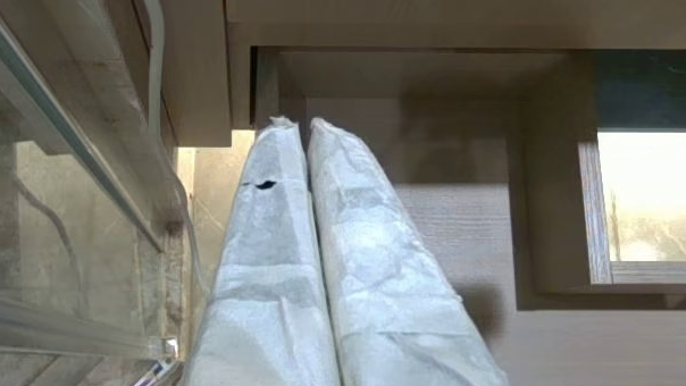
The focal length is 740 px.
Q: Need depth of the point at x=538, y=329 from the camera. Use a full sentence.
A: In this image, the depth of the point at x=538, y=329 is roughly 27 in.
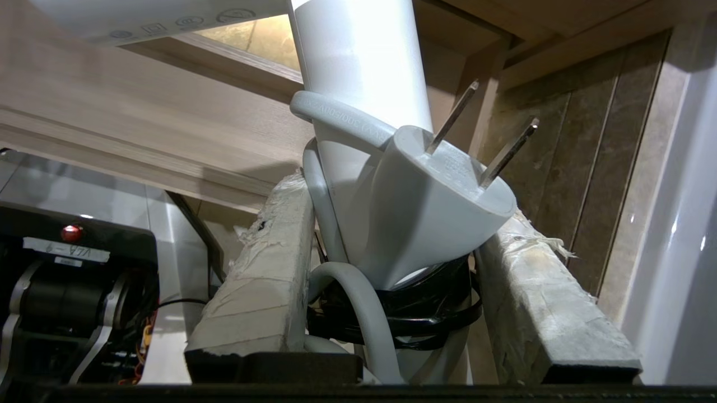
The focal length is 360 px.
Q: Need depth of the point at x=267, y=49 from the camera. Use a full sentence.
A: In this image, the depth of the point at x=267, y=49 is roughly 33 in.
